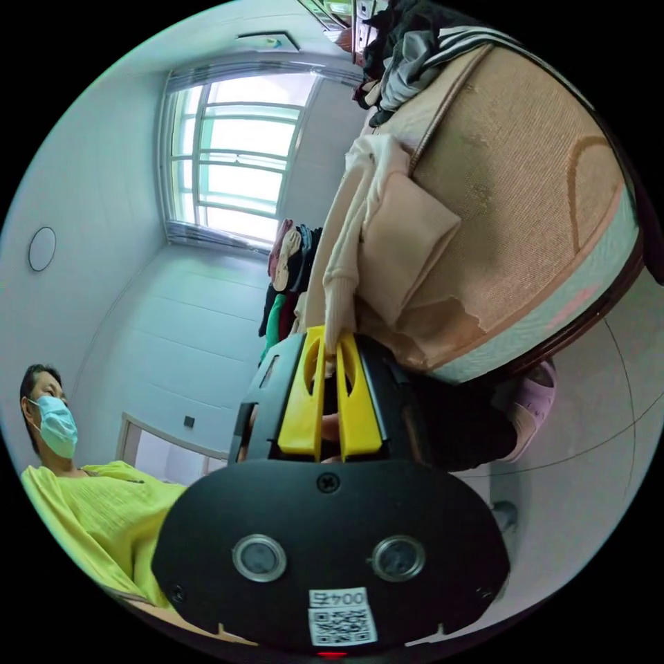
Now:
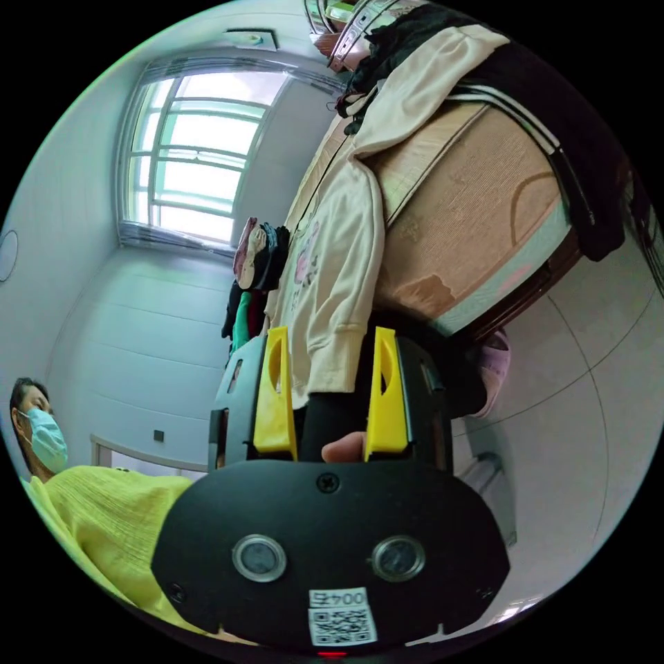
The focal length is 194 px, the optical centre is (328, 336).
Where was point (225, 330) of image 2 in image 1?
[262, 329]
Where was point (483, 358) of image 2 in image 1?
[523, 394]
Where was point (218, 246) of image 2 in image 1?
[263, 246]
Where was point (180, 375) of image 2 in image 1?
[217, 367]
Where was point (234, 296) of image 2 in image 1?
[270, 297]
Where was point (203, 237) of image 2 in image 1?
[248, 237]
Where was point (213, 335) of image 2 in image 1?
[253, 332]
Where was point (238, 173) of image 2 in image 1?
[280, 175]
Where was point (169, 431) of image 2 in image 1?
[199, 418]
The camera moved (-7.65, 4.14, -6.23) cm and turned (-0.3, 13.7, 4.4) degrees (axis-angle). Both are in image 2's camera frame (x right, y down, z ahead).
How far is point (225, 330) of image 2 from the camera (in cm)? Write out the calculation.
Same point in image 1: (262, 329)
Lens distortion: too large to triangulate
Estimated depth ≈ 141.5 cm
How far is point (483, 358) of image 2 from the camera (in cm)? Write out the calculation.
Same point in image 1: (523, 394)
Lens distortion: too large to triangulate
Estimated depth ≈ 50.8 cm
